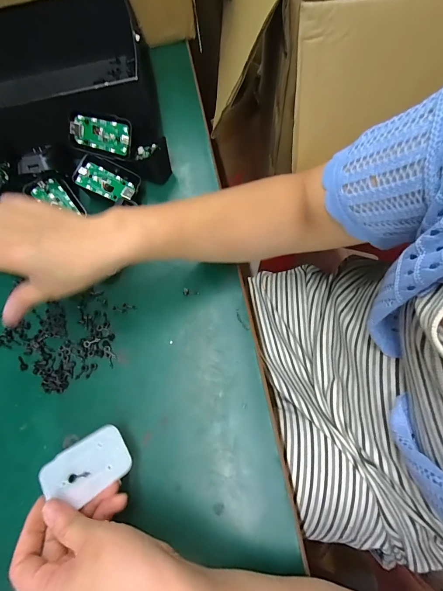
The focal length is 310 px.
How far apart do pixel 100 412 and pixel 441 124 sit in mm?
352

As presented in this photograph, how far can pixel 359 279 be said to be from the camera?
445 millimetres

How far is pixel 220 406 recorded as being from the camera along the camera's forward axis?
30.0cm

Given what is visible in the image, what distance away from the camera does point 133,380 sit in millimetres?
314

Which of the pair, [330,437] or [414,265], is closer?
[414,265]

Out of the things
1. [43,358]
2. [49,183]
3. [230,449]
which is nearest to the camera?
[230,449]

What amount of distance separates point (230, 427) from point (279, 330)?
198mm

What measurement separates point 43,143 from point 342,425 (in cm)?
50.0

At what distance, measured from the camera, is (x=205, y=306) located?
0.336 meters

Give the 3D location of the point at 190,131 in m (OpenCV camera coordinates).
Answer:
(-0.041, -0.220, 0.423)

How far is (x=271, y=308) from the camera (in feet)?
1.569

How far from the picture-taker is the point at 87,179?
35.7 cm

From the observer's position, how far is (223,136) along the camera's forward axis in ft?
2.326

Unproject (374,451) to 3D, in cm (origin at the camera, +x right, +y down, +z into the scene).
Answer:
(16.6, 16.9, 34.1)

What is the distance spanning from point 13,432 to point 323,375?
0.357 m

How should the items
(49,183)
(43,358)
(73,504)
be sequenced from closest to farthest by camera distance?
(73,504), (43,358), (49,183)

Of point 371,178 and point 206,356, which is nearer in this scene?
point 371,178

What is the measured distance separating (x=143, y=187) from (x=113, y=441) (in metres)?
0.293

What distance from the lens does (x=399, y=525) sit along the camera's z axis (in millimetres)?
336

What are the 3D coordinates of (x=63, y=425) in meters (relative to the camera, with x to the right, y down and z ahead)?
(-0.154, 0.126, 0.306)

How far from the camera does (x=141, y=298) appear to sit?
0.342 meters

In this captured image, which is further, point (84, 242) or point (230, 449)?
point (230, 449)

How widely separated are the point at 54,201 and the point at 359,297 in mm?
395
